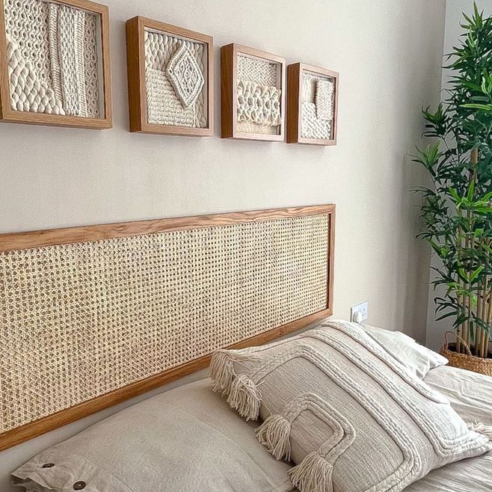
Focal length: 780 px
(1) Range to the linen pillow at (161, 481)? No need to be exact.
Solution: Estimated at 5 ft.
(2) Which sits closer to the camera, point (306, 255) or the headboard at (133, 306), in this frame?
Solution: The headboard at (133, 306) is nearer the lens.
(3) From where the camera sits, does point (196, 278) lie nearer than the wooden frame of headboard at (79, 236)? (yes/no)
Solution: No
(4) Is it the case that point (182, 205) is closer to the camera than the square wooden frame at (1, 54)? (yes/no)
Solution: No
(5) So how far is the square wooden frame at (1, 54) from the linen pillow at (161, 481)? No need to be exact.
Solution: Straight line: 3 ft.
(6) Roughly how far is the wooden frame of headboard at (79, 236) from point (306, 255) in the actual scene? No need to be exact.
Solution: Close to 3 ft.
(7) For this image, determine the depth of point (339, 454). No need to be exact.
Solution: Somewhere near 6 ft.
